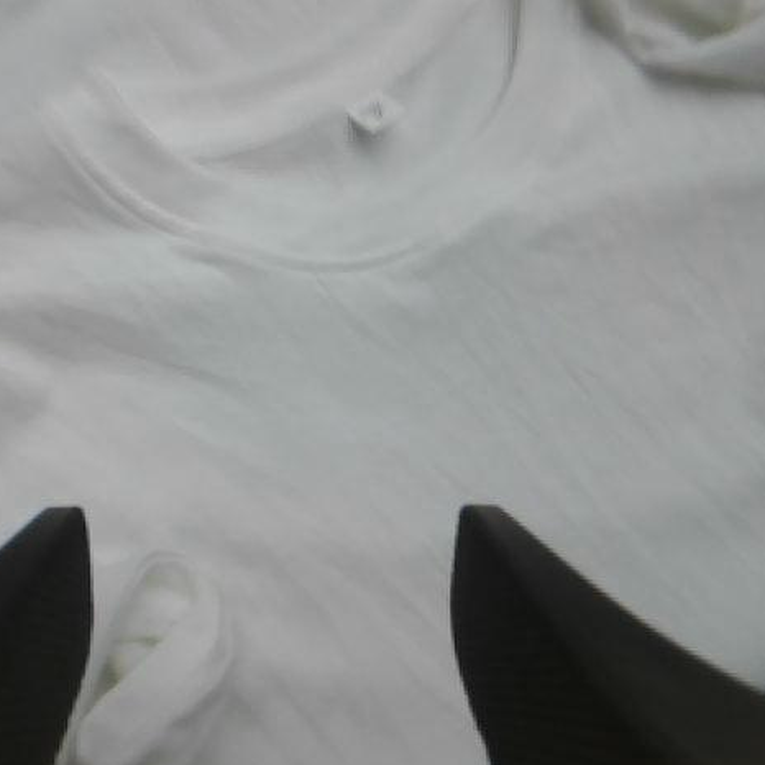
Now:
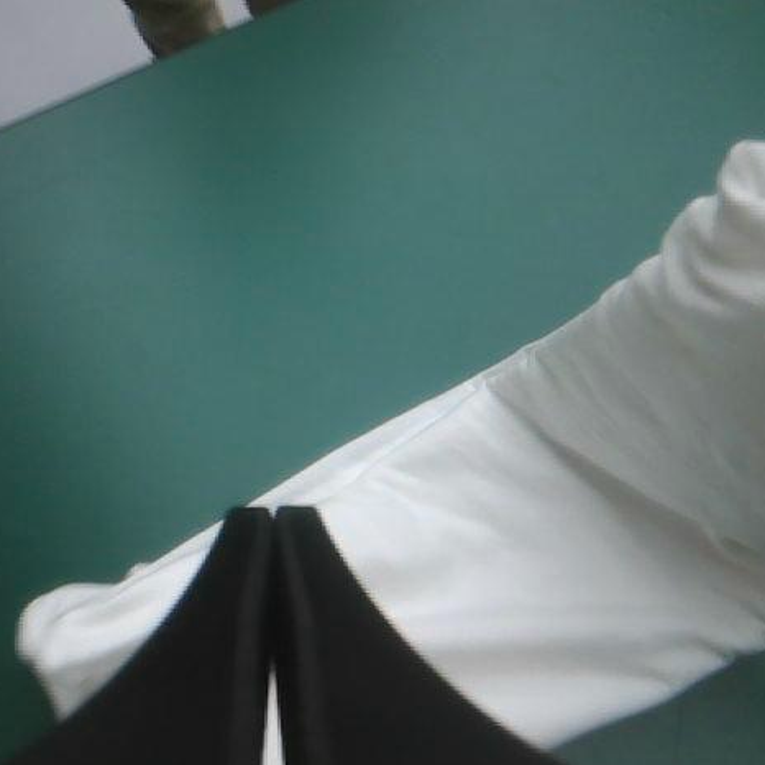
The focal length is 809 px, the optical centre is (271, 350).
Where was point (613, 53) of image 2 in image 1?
out of view
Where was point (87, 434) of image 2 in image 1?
out of view
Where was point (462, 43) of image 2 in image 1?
out of view
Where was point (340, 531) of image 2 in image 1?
[69, 140]
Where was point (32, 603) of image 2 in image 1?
out of view
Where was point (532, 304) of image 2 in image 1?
out of view
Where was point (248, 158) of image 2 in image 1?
out of view
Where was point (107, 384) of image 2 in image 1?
out of view
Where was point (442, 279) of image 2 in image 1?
out of view
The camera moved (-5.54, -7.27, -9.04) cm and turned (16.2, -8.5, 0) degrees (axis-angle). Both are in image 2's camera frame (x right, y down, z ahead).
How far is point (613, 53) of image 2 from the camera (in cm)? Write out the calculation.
Match in image 1: out of view, so can't triangulate
Depth ~ 50.0 cm
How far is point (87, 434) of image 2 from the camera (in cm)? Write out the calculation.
Match in image 1: out of view, so can't triangulate
Depth ~ 39.8 cm
